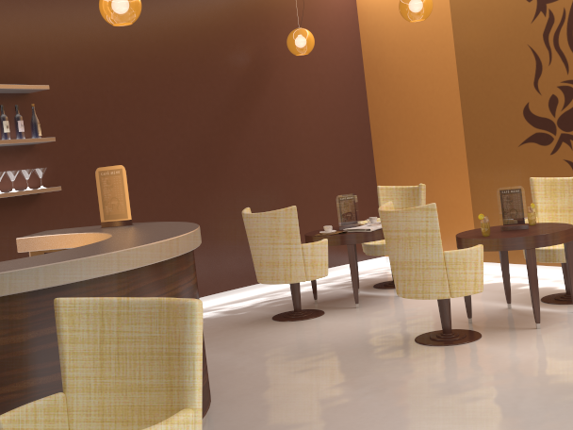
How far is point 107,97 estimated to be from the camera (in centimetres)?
787

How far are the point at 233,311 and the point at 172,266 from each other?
3.92 meters

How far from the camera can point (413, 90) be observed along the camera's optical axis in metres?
9.40

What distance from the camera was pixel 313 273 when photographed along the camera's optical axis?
23.9ft

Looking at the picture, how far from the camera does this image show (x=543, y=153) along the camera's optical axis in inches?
316

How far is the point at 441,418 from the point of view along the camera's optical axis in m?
4.43

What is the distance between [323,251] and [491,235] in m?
1.60

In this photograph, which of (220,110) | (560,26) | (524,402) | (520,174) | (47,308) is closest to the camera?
(47,308)

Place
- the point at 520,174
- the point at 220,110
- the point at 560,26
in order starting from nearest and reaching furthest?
the point at 560,26
the point at 520,174
the point at 220,110

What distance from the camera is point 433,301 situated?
7589 millimetres

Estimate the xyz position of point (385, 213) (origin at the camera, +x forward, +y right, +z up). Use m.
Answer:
(5.94, 0.70, 0.01)

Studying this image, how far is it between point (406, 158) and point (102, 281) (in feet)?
20.6

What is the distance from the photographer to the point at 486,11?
27.4 ft

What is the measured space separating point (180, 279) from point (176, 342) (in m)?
1.47

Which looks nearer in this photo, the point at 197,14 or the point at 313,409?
the point at 313,409

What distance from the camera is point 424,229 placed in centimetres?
573

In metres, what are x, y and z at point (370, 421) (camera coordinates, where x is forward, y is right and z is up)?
(4.50, 0.45, -1.09)

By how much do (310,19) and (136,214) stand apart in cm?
324

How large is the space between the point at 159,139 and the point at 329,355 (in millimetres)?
3300

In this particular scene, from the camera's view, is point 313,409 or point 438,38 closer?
point 313,409

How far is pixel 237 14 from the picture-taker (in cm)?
901

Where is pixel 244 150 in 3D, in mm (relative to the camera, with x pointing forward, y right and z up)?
(9047, -456, 702)

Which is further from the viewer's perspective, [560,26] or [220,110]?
[220,110]
